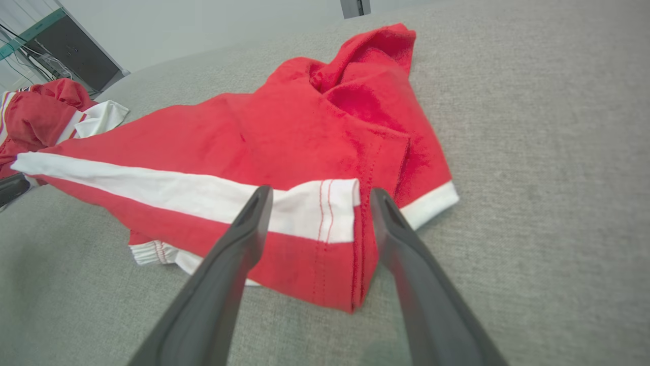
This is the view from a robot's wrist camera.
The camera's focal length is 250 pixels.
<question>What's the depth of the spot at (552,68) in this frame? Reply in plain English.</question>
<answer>In this image, the depth of the spot at (552,68) is roughly 161 mm.</answer>
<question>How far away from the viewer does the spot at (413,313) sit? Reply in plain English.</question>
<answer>Looking through the camera, the spot at (413,313) is about 66 mm away.</answer>
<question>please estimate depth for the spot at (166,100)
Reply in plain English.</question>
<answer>The estimated depth of the spot at (166,100) from the camera is 324 mm.</answer>
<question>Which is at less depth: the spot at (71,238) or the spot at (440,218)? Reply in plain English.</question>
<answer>When the spot at (71,238) and the spot at (440,218) are compared by distance to the camera, the closer is the spot at (440,218).</answer>
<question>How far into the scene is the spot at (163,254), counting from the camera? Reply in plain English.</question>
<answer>The camera sees the spot at (163,254) at a depth of 149 mm.</answer>
